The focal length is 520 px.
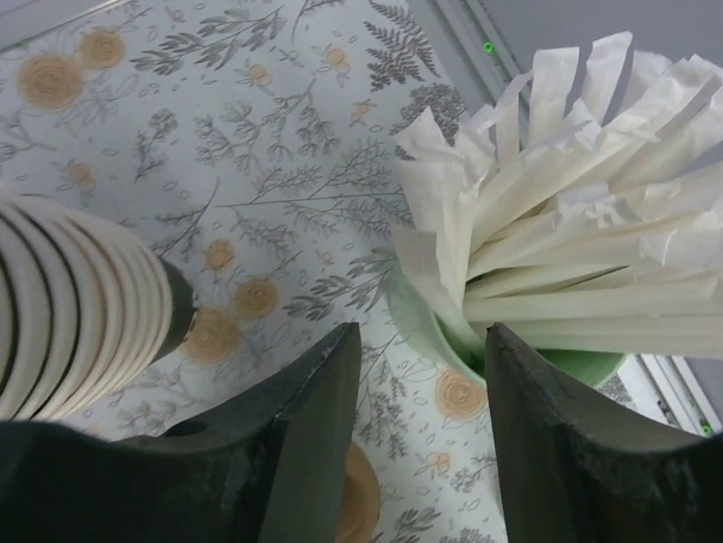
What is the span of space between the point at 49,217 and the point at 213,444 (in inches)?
5.91

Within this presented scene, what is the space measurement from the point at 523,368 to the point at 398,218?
0.928 feet

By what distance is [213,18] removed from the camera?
384mm

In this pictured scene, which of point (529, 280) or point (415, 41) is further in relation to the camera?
point (415, 41)

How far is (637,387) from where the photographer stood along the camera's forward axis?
0.38 metres

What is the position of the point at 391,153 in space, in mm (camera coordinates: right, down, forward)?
(23, -88, 381)

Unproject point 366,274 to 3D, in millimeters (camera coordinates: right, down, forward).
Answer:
(5, 2, 373)

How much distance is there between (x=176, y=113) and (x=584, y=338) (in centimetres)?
31.0

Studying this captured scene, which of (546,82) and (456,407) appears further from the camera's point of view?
(456,407)

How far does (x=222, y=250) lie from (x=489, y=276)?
0.20m

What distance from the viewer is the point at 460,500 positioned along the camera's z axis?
1.189 feet

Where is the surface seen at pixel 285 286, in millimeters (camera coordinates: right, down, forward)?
(-52, 10, 370)

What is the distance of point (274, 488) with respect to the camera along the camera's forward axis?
2.70 inches

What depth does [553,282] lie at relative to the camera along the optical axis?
0.24 meters

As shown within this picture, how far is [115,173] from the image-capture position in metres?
0.37

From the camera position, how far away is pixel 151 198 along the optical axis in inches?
14.63

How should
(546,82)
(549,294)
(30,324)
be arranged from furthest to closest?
1. (549,294)
2. (546,82)
3. (30,324)

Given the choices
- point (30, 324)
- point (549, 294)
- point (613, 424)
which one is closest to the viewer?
point (613, 424)

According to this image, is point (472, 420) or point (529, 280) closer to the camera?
point (529, 280)

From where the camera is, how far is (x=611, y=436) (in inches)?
2.56

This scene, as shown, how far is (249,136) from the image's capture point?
1.239ft

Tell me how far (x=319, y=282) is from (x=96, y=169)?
0.17 metres

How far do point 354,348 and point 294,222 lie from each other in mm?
245
